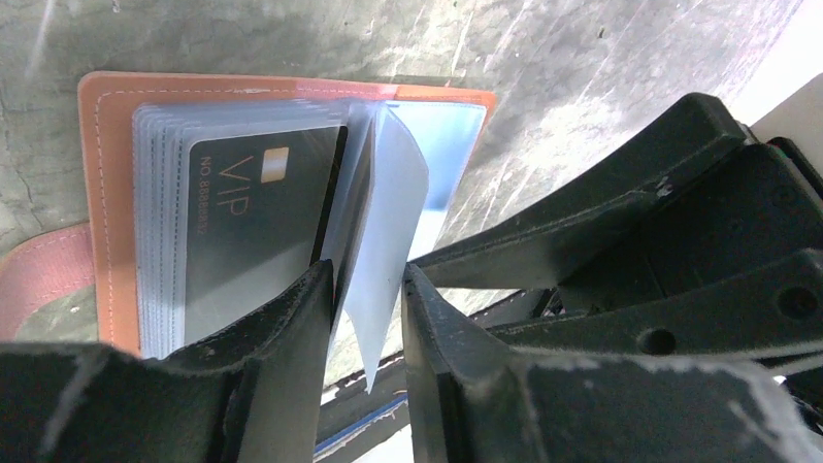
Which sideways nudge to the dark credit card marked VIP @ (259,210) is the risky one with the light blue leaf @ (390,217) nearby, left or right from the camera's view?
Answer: Right
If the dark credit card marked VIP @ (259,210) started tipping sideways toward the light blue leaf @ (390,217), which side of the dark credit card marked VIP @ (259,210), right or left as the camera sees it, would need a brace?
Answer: Right
